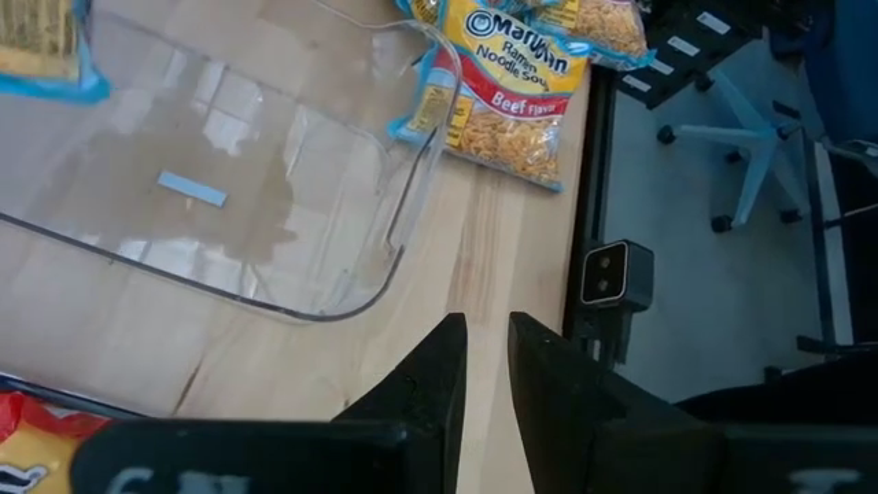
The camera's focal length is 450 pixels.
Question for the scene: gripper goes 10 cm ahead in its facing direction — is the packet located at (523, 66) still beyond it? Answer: Yes.
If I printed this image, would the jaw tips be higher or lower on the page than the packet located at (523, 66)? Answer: The jaw tips are lower in the image.
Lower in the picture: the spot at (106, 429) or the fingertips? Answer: In the picture, the spot at (106, 429) appears lower than the fingertips.
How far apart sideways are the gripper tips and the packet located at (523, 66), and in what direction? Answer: Roughly 0.048 m right.
